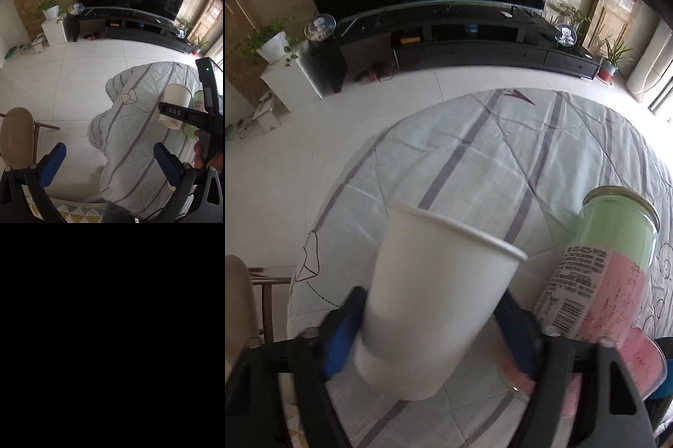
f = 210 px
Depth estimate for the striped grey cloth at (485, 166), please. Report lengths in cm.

about 15.3 cm

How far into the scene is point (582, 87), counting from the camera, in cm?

about 117.0 cm

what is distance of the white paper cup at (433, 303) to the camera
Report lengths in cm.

about 7.3 cm

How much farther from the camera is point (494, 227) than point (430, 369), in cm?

about 6.5 cm

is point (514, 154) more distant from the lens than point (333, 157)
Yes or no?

no

